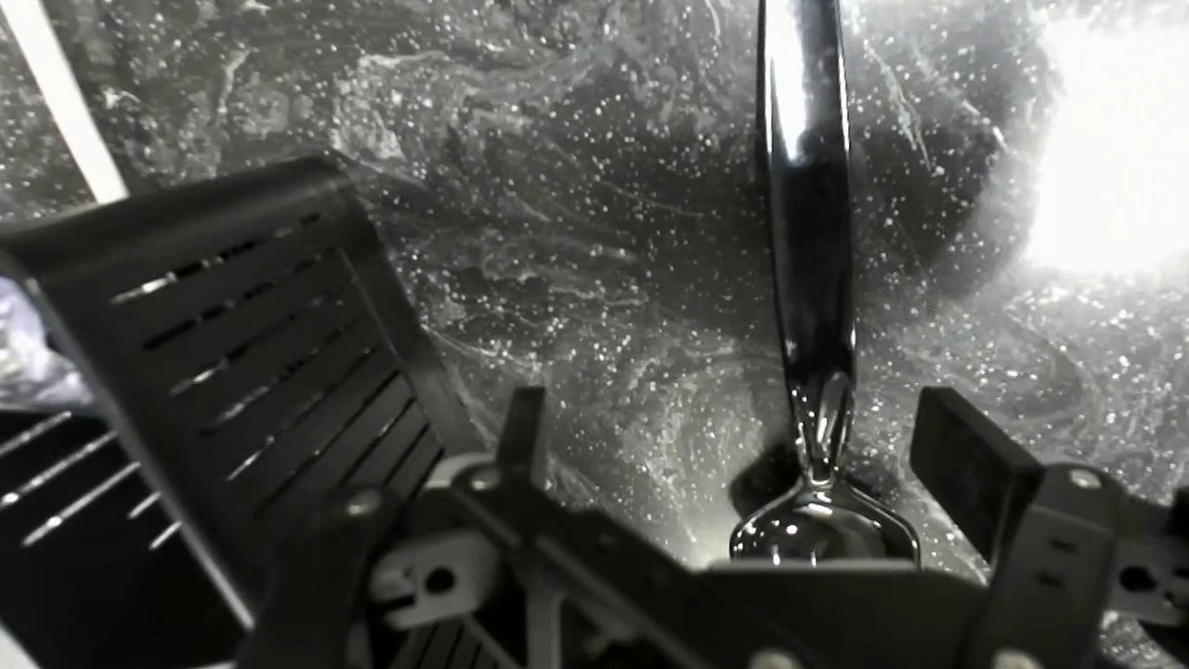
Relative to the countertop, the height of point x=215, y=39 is 0.0 cm.
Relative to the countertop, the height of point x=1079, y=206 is 0.0 cm.
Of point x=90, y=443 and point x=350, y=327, point x=350, y=327 is lower.
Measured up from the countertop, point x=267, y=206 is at 4.1 cm.
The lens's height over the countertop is 19.8 cm.
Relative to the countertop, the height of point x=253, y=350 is 7.2 cm.
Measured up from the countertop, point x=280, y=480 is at 8.5 cm.
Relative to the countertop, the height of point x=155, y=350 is 9.4 cm.
